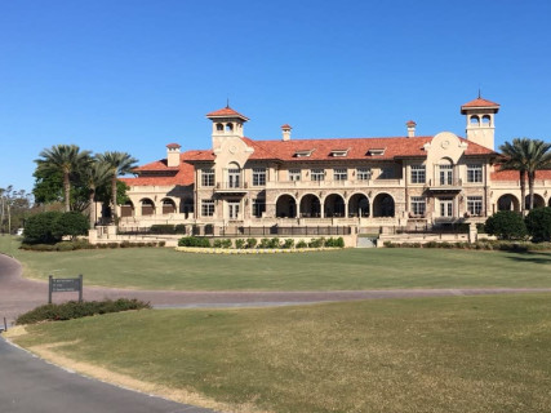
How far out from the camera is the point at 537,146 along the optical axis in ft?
183

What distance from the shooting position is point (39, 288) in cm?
3271

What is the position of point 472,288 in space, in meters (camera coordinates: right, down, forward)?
(8.52, 3.55, 24.70)

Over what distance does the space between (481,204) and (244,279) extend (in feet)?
127

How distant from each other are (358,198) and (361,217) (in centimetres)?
671

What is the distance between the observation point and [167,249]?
2126 inches

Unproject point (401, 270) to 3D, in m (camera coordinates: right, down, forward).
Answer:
(7.53, 3.81, 34.45)

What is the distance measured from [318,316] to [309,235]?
39.7 meters

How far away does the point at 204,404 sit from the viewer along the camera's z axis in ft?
30.5

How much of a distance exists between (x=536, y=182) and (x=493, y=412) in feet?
217

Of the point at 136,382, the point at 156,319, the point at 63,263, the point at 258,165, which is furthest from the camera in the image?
the point at 258,165

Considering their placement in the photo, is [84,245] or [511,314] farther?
[84,245]

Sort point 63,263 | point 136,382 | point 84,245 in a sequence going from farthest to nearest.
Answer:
1. point 84,245
2. point 63,263
3. point 136,382

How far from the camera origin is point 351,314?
1588 centimetres

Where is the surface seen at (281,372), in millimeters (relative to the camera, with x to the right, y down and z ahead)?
(121, 2969, 10543)

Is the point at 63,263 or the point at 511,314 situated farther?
the point at 63,263

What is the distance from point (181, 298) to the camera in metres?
25.9

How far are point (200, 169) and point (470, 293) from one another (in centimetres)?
5290

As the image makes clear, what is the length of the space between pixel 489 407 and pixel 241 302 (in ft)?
53.5

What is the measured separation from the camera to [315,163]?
69734mm

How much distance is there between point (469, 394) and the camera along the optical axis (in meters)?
8.38

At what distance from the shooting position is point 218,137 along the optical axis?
77.9 m
